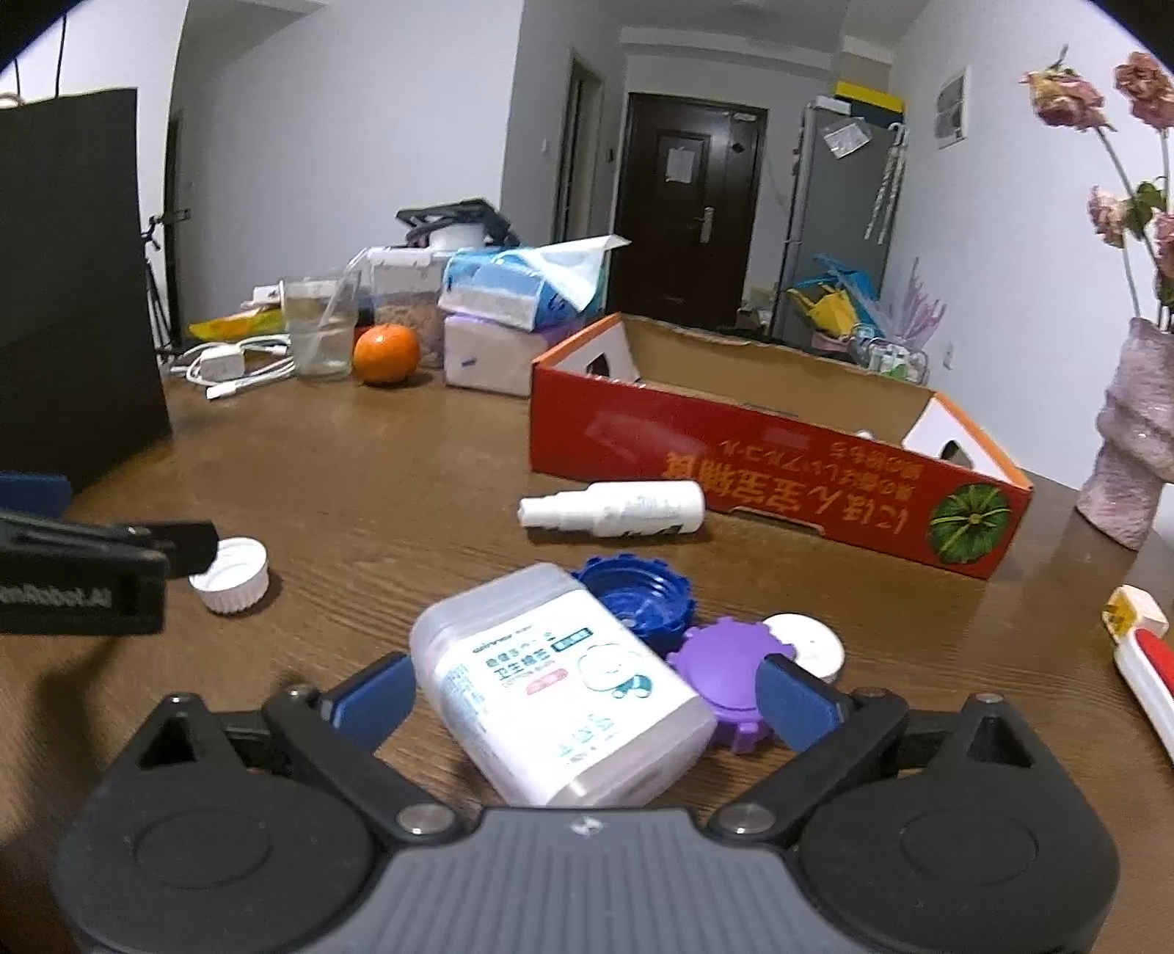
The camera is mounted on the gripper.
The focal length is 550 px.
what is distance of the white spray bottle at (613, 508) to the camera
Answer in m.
About 0.283 metres.
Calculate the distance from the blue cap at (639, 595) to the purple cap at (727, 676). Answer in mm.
Around 64 millimetres.
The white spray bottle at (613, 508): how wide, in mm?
Best guess: 30 millimetres.
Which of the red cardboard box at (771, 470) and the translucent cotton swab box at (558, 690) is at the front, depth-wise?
Pretty sure it's the translucent cotton swab box.
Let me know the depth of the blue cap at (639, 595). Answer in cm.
Estimated at 23.9 centimetres.
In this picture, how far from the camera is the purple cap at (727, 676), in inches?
It's roughly 7.3 inches from the lens.
